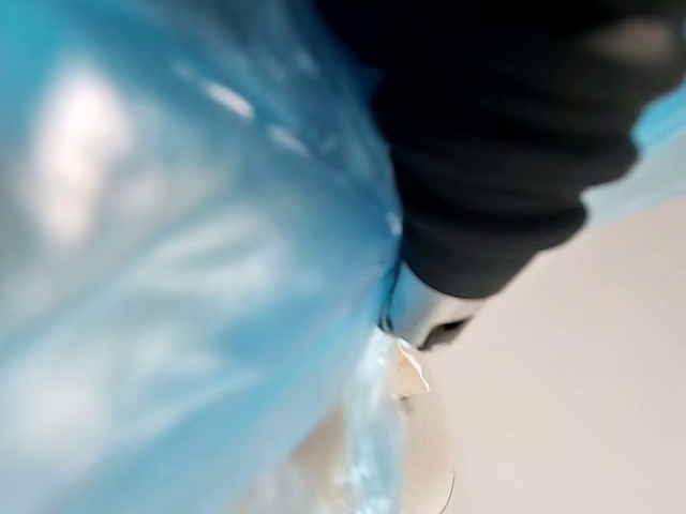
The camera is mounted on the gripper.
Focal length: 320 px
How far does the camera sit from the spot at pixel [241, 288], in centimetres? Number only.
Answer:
9.6
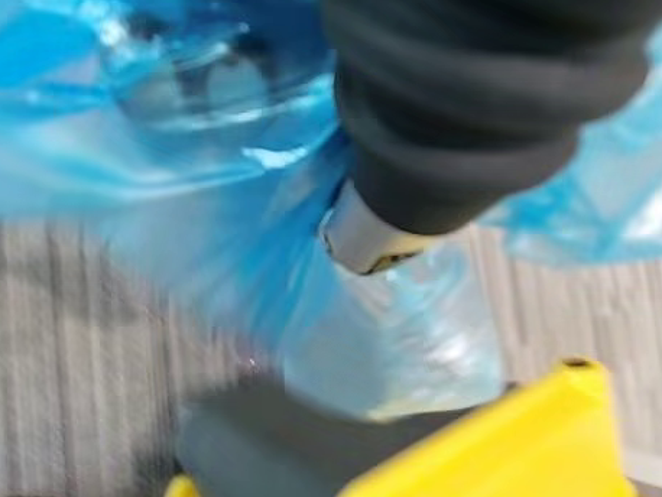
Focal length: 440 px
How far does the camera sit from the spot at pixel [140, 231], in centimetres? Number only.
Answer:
10.5
